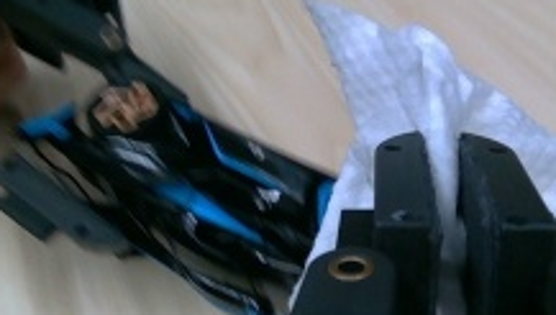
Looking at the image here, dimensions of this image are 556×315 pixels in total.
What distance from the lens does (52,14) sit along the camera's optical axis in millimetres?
191

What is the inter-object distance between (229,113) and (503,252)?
0.646 feet

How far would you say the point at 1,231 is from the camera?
0.769 feet

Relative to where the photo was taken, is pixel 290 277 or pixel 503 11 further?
pixel 503 11

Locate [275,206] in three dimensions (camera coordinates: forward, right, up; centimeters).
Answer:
(17.0, 0.0, -1.4)

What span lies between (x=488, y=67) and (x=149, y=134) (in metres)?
0.16

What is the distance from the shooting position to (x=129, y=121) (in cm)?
16.8

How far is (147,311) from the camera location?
200mm

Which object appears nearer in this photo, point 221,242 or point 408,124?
point 408,124

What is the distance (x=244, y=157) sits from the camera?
0.566ft

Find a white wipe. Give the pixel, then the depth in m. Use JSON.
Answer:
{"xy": [444, 106], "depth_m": 0.088}

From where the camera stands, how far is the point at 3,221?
0.24 metres

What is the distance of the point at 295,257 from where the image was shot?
0.17 metres

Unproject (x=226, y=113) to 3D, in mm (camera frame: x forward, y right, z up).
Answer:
(254, -21, 19)

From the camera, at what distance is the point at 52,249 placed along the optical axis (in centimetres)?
22.5

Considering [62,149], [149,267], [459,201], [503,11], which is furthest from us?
[503,11]

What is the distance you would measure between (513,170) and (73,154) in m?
0.13

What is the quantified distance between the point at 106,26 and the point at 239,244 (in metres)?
0.09
